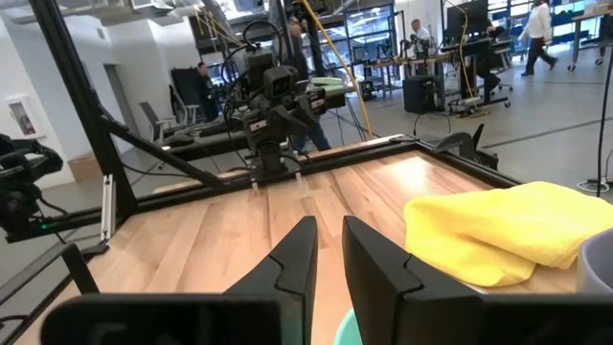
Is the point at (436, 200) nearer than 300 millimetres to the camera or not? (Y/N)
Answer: N
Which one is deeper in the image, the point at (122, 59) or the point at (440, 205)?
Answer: The point at (122, 59)
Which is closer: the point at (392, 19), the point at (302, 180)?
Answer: The point at (302, 180)
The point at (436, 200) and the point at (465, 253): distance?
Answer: 78 millimetres
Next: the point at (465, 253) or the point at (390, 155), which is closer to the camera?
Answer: The point at (465, 253)
